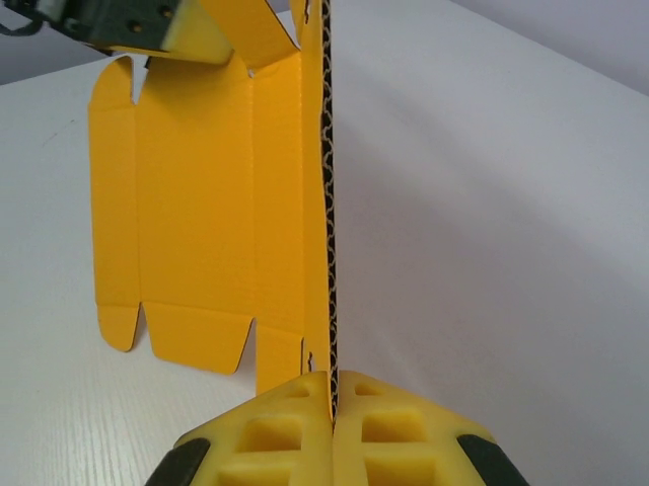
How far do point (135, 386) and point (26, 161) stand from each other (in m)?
0.299

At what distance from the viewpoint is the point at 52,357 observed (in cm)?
26.8

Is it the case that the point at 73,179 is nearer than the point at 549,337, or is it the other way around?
the point at 549,337

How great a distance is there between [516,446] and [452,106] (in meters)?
0.347

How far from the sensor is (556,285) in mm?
290

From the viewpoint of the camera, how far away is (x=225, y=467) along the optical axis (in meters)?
0.058

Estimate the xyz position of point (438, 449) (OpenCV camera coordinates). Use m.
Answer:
(0.017, 0.032, 0.061)

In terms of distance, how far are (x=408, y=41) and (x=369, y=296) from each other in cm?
42.0

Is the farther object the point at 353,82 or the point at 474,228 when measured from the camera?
the point at 353,82

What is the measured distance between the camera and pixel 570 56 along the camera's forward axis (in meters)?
0.496

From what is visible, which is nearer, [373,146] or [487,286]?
[487,286]

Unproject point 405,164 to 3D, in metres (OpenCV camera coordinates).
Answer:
(0.076, -0.075, 0.382)

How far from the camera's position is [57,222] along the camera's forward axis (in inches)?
13.76

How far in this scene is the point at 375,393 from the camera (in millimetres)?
81

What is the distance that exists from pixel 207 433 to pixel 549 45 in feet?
2.036

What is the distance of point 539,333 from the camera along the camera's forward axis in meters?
0.266

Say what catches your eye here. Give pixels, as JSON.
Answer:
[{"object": "orange-yellow sheet", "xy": [198, 203]}]

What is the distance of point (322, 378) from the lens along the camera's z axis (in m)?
0.086
